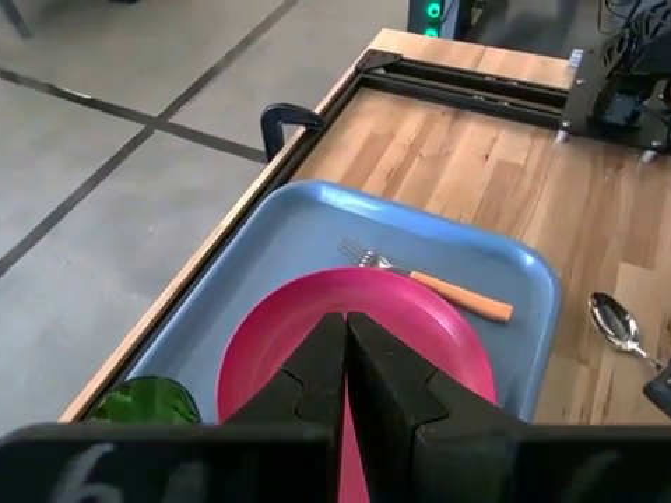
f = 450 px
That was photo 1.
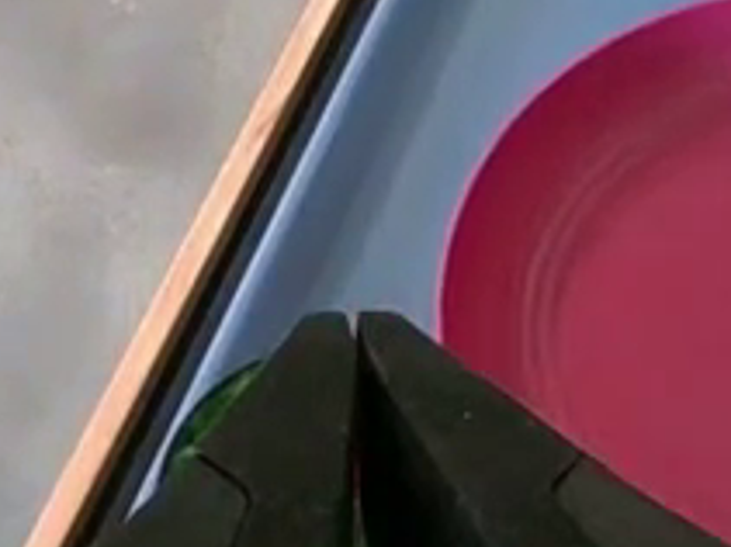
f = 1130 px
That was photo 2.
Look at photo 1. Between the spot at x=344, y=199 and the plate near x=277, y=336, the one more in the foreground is the plate near x=277, y=336.
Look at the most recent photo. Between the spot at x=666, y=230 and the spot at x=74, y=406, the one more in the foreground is the spot at x=666, y=230.
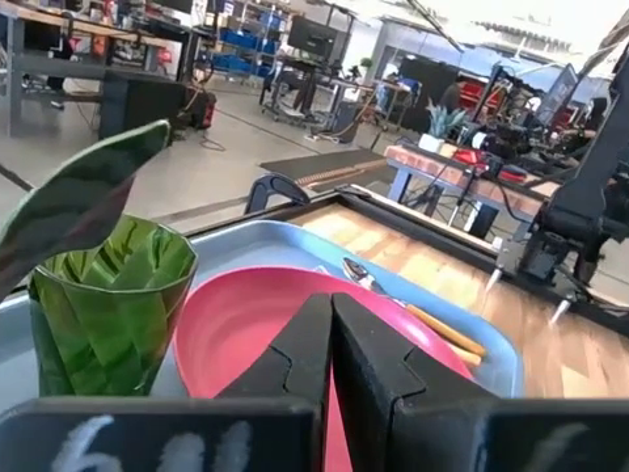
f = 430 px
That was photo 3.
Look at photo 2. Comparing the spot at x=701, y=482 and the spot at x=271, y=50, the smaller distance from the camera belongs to the spot at x=701, y=482.
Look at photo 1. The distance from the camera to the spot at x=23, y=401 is 51.5 inches.
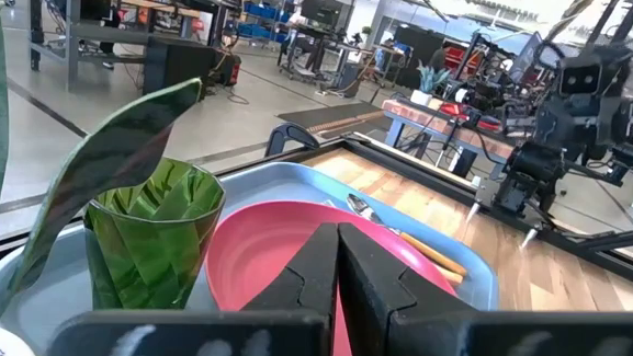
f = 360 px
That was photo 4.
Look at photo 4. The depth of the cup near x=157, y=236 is 8.0 inches.
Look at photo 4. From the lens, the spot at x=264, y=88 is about 205.2 inches away.
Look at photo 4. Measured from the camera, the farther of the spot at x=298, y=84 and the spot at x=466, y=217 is the spot at x=298, y=84.
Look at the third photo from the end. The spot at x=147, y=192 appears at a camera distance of 61.4 inches.
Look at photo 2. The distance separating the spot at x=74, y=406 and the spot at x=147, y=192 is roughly 12.4 inches.
